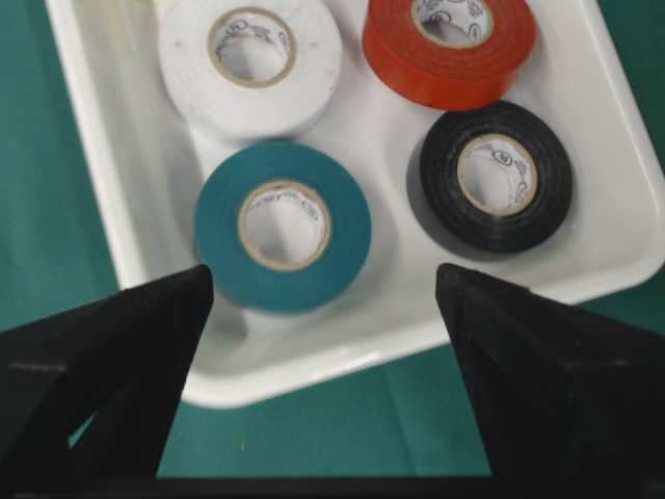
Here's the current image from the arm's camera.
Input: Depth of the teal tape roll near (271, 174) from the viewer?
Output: Around 27.7 centimetres.
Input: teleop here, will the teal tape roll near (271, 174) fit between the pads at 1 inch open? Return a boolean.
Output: false
